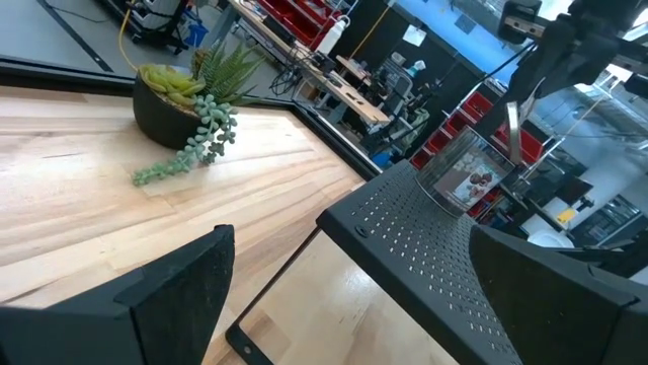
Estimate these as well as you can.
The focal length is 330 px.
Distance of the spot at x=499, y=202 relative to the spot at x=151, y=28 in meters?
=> 4.13
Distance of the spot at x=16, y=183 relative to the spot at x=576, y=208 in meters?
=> 4.54
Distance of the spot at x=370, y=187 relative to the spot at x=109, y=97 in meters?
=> 0.32
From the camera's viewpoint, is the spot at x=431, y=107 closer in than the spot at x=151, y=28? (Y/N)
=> N.
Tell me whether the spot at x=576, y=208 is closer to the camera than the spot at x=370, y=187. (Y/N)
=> N.
